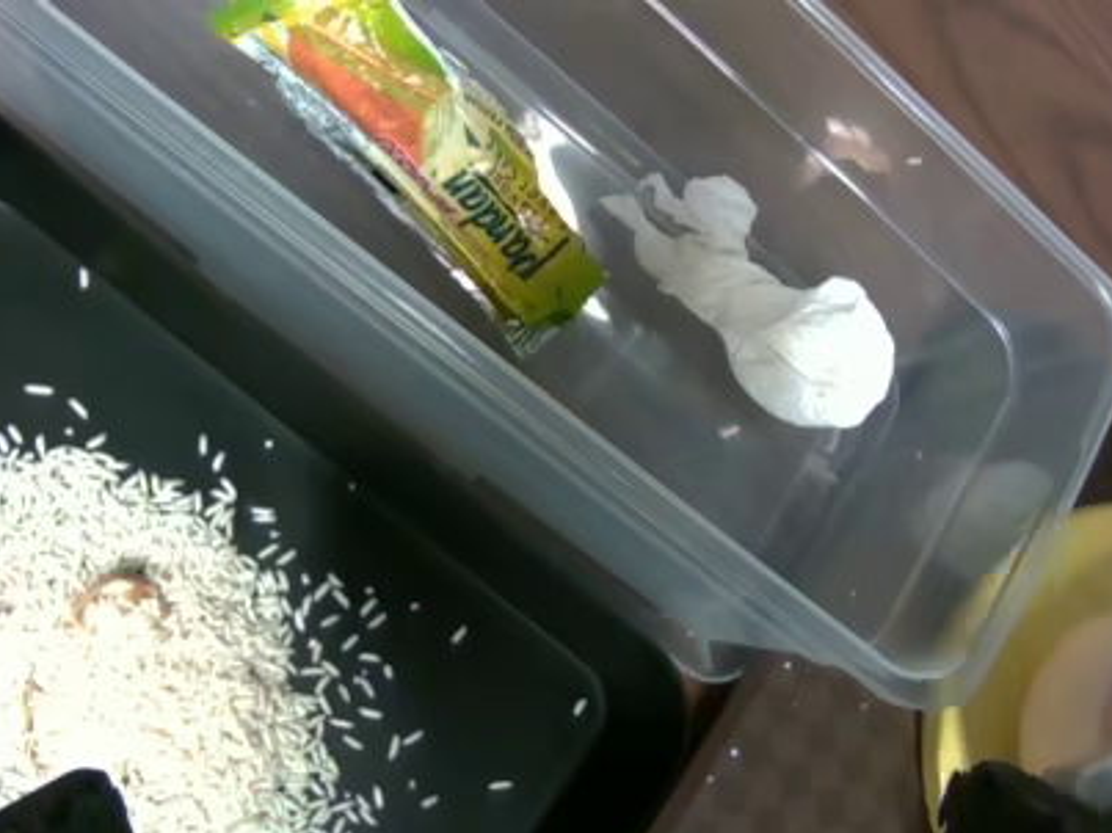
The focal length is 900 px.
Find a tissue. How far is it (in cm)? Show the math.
Position in the image: (773, 318)
Edge pixels: (682, 193), (867, 416)
Apparent span = √((867 − 682)² + (416 − 193)²) = 290 px
Actual span ≈ 9.2 cm
Distance = focal length × actual span / apparent span = 900 × 9.2 / 290 = 28.6 cm
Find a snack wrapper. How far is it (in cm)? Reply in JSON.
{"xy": [429, 166], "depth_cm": 27.8}
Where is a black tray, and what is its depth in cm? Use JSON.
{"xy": [473, 804], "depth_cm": 27.6}
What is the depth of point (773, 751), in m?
0.31
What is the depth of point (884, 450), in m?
0.31
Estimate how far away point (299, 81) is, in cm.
26.6
